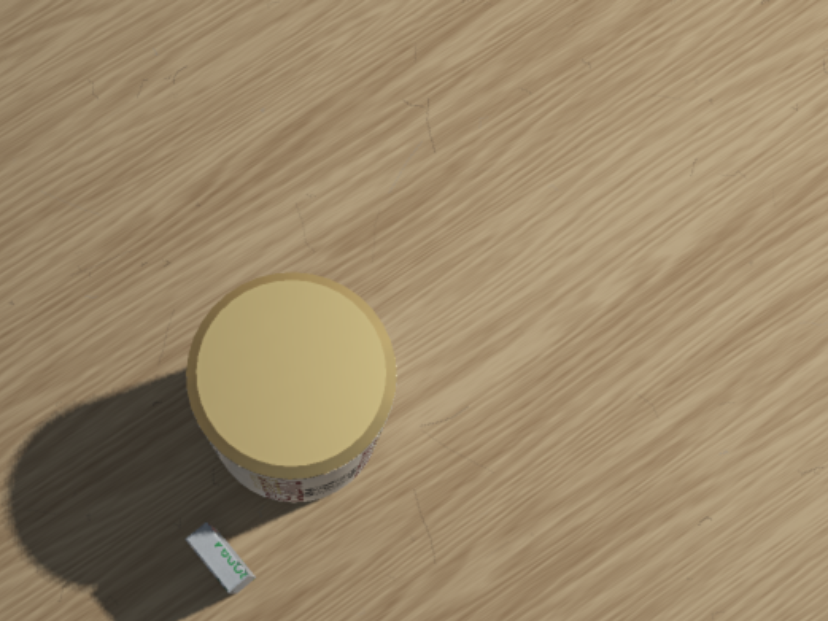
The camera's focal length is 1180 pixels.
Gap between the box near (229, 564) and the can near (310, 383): 0.02 metres
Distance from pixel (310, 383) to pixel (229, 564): 0.09 metres
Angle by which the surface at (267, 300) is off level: 0 deg
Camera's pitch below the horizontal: 75 deg
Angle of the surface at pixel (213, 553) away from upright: 90 deg
